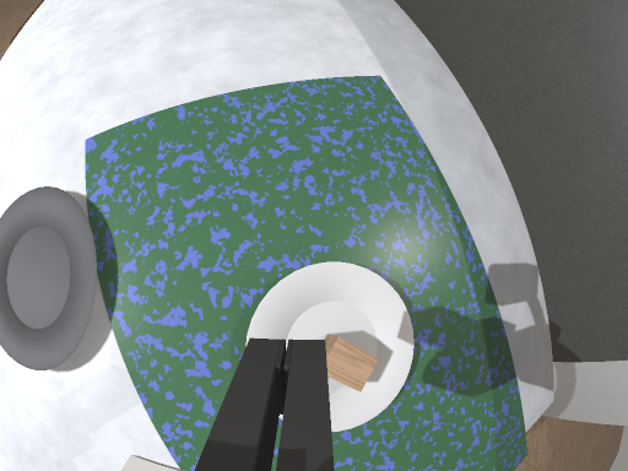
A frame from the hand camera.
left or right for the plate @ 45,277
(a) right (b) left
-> b
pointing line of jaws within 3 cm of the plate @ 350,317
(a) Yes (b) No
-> b
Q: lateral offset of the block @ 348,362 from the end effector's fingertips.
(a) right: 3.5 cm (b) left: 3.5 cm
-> a
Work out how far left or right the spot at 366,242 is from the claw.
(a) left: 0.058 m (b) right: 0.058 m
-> b
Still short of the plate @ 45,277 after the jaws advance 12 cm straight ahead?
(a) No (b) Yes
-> a
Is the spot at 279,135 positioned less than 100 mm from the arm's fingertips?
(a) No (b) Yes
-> a
